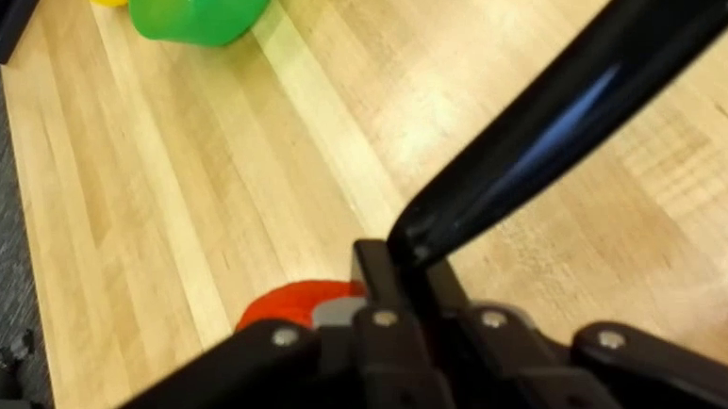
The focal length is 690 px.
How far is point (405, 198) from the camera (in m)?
0.324
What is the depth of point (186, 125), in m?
0.479
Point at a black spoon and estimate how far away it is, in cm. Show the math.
Pixel: (578, 102)
Endpoints: (588, 24), (659, 93)
Size in the image = sqrt((659 - 588)^2 + (93 - 24)^2) = 99 px
Actual size ≈ 1.4 cm
Distance = focal length * actual size / size in the image = 690 * 1.4 / 99 = 9.8 cm
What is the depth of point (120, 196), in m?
0.526
